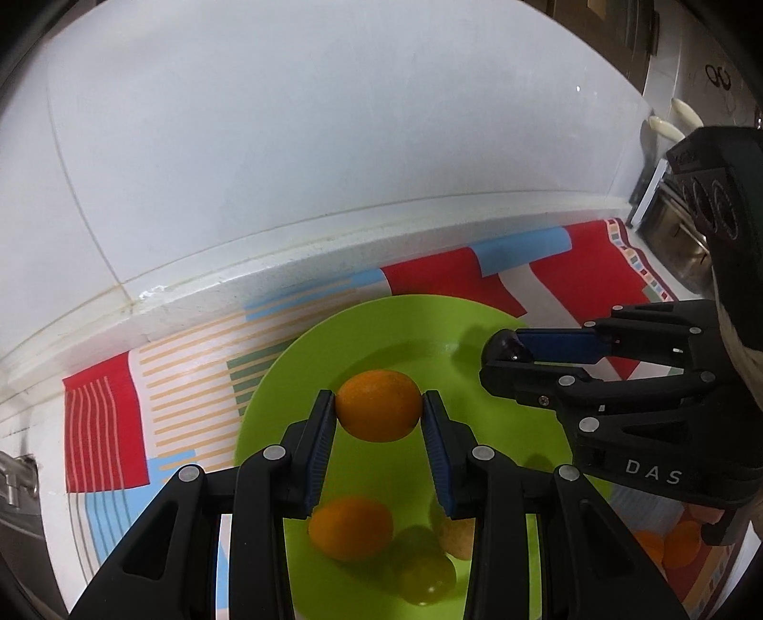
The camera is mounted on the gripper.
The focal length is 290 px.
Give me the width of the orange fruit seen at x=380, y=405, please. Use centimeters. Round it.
It measures about 3 cm.

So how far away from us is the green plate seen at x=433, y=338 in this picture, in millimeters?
That's 187 mm.

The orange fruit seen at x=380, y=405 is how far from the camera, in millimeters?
103 mm from the camera.

